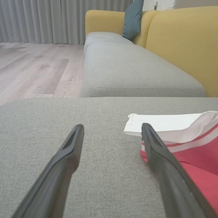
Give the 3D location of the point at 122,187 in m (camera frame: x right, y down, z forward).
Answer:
(0.019, 0.106, 0.192)

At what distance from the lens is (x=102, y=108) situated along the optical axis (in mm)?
371

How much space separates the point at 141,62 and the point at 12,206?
78.6 centimetres

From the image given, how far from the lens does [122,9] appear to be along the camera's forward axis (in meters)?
3.310

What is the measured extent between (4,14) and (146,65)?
3704mm

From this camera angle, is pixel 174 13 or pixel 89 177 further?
pixel 174 13

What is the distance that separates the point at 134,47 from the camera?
4.295 ft

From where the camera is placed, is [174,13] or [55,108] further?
[174,13]

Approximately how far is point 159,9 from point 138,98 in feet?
6.687

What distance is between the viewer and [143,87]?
0.618 meters

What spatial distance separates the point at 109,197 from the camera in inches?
7.14

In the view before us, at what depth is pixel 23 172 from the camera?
0.207 m

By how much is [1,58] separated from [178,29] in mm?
2341

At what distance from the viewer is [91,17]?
100.46 inches

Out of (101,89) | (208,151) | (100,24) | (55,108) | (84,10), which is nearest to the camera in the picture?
(208,151)

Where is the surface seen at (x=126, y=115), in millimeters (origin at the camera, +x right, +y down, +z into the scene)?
(41, 16, 338)

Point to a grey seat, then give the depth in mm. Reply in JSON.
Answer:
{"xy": [130, 69], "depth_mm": 700}

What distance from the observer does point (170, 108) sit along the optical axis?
38.3cm
